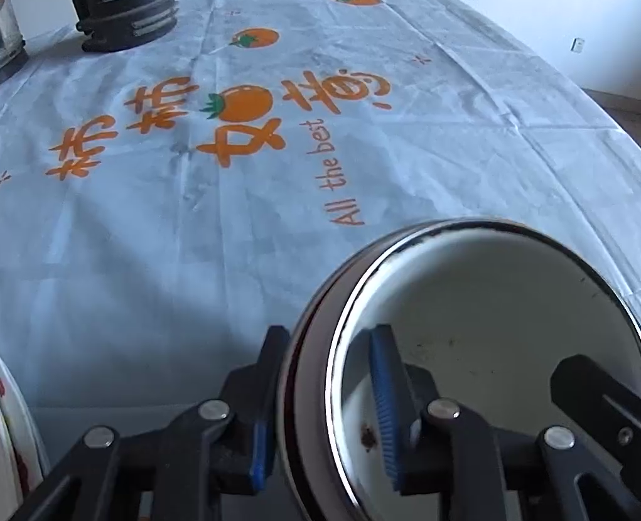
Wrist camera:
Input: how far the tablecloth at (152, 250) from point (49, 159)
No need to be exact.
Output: about 150 millimeters
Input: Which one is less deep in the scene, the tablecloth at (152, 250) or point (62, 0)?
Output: the tablecloth at (152, 250)
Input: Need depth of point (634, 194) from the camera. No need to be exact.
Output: about 241 millimeters
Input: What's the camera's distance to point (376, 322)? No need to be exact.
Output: about 108 millimeters
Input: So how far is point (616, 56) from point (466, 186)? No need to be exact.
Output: about 2788 millimeters
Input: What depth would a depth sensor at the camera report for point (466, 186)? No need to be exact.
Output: about 231 millimeters
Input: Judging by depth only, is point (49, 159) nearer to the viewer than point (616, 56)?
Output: yes
